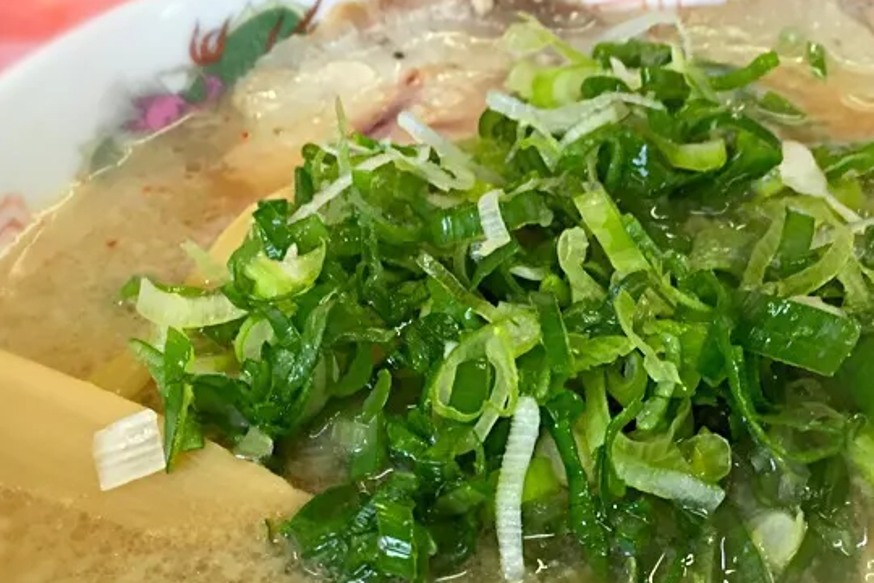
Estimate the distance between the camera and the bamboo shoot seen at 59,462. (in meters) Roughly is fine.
0.23
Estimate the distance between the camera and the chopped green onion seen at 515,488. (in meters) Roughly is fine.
0.22
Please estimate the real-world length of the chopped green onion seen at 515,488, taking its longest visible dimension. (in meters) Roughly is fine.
0.02
